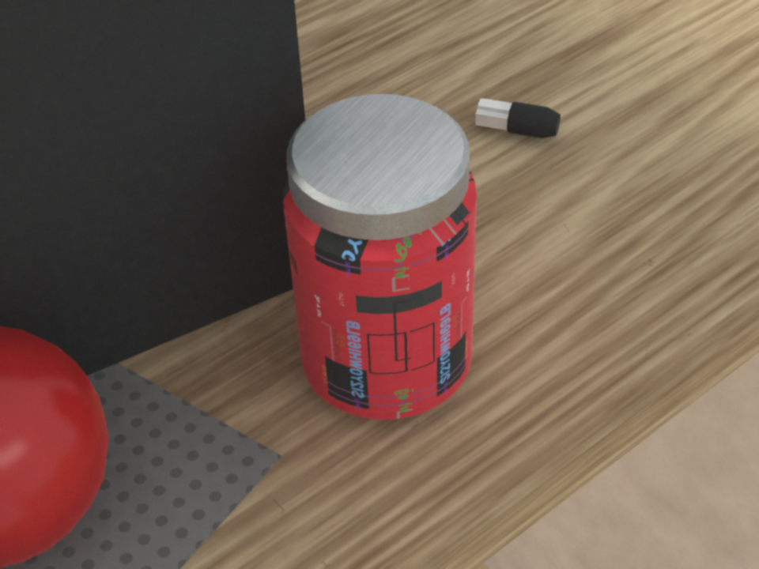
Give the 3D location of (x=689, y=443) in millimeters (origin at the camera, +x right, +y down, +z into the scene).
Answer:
(252, 130, 1074)

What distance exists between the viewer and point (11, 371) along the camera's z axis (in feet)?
1.36

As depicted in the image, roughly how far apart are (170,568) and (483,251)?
189 mm

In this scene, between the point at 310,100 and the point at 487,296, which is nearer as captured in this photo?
the point at 487,296

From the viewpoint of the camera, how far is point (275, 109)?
46.9cm

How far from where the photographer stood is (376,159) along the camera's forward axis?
427 mm

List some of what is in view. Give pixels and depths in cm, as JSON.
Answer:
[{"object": "jar", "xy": [382, 254], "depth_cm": 42.3}]

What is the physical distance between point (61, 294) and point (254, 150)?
3.40 inches

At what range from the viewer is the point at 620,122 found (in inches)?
23.78

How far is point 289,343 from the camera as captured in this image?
1.697 ft

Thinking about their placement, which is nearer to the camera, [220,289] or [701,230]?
[220,289]

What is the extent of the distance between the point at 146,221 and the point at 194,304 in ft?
0.17

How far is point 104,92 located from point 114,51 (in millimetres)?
15

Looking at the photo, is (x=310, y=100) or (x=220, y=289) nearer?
(x=220, y=289)

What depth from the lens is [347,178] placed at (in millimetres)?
421

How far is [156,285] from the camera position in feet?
1.62

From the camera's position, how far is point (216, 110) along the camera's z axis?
17.93 inches

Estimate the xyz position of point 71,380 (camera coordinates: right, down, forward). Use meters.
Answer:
(-0.100, 0.031, 0.428)
